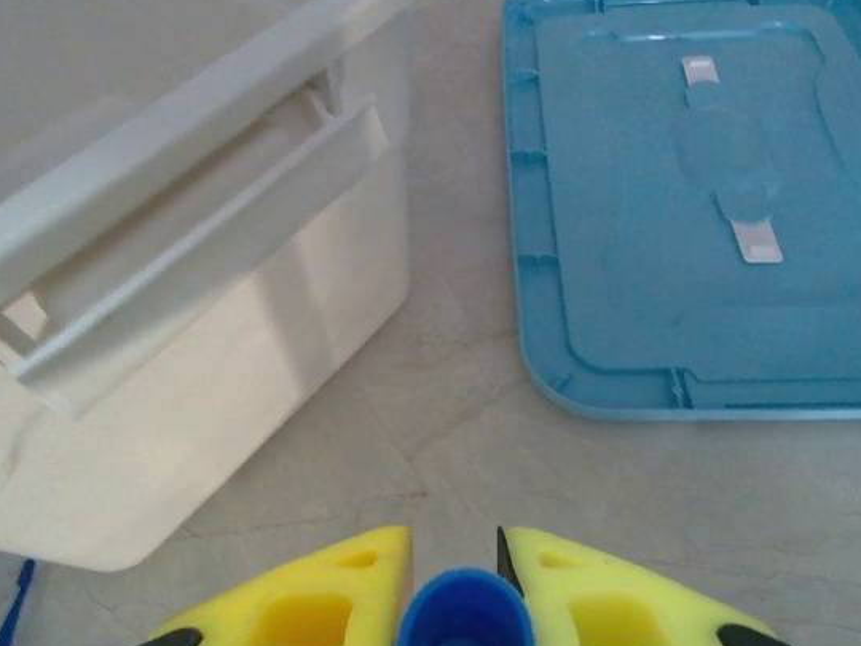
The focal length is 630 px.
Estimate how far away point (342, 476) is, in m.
0.266
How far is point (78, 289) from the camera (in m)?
0.132
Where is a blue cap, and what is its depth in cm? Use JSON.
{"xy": [466, 645], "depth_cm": 7.2}
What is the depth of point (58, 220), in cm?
12.1
